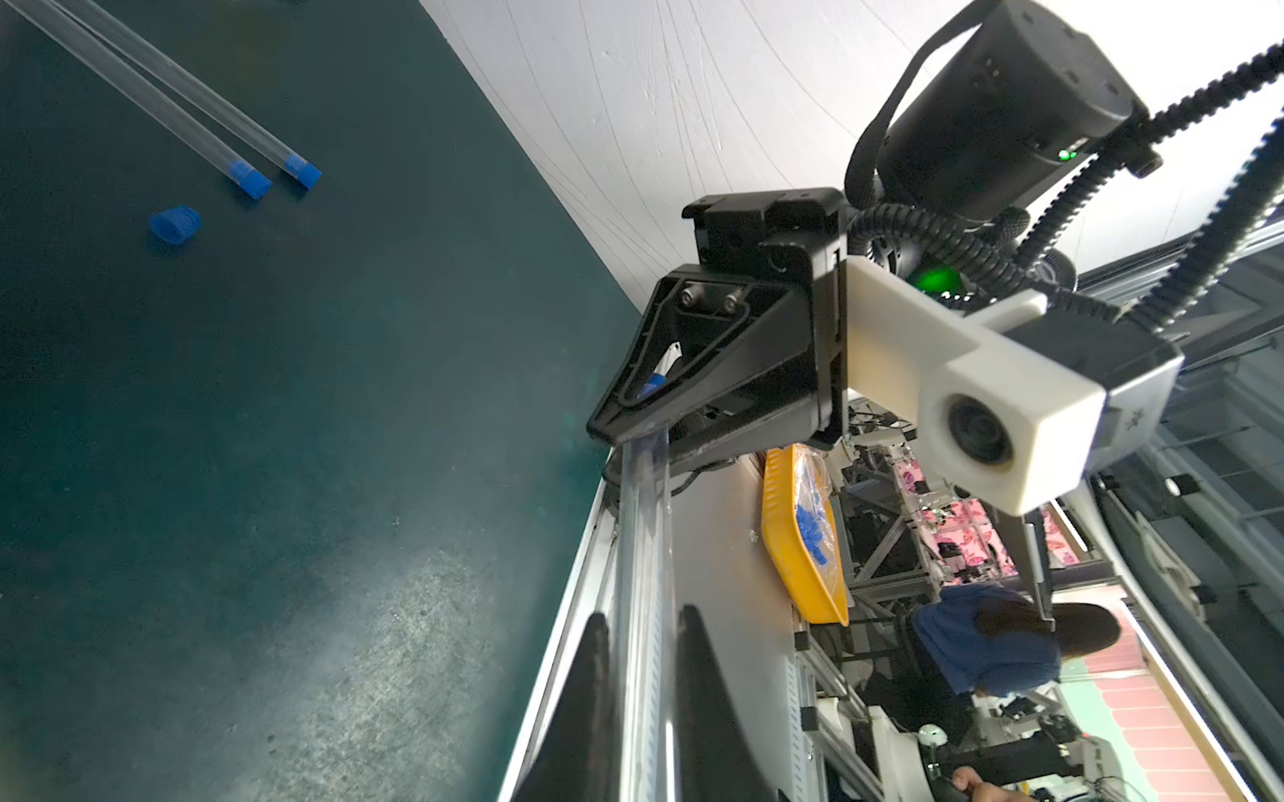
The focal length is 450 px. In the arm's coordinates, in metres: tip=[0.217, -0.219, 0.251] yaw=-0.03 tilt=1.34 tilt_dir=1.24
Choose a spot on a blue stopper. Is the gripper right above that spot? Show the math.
Blue stopper: pixel (171, 224)
Where the gripper would land: (635, 641)
Error right in the image ≈ -0.139 m
Error up in the image ≈ 0.211 m
Image right, in the arm's axes = (cos(yaw), sin(yaw)) = (cos(-0.03), sin(-0.03)) = (1.000, -0.030)
Image up, in the arm's axes = (-sin(yaw), cos(yaw)) = (0.030, 1.000)
Move = error right × image right + error up × image up = -0.139 × (1.000, -0.030) + 0.211 × (0.030, 1.000) = (-0.133, 0.215) m
New position = tip + move = (0.217, -0.219) + (-0.133, 0.215) = (0.084, -0.004) m
Distance to move = √((-0.133)² + 0.215²) = 0.253 m
Lined up (within 0.02 m)? 0.253 ≥ 0.02, so no
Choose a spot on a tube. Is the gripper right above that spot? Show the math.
Tube: pixel (198, 135)
Where the gripper would land: (635, 641)
Error right in the image ≈ -0.166 m
Error up in the image ≈ 0.287 m
Image right, in the arm's axes = (cos(yaw), sin(yaw)) = (cos(-0.03), sin(-0.03)) = (1.000, -0.030)
Image up, in the arm's axes = (-sin(yaw), cos(yaw)) = (0.030, 1.000)
Move = error right × image right + error up × image up = -0.166 × (1.000, -0.030) + 0.287 × (0.030, 1.000) = (-0.157, 0.292) m
New position = tip + move = (0.217, -0.219) + (-0.157, 0.292) = (0.060, 0.073) m
Distance to move = √((-0.157)² + 0.292²) = 0.332 m
Lined up (within 0.02 m)? 0.332 ≥ 0.02, so no
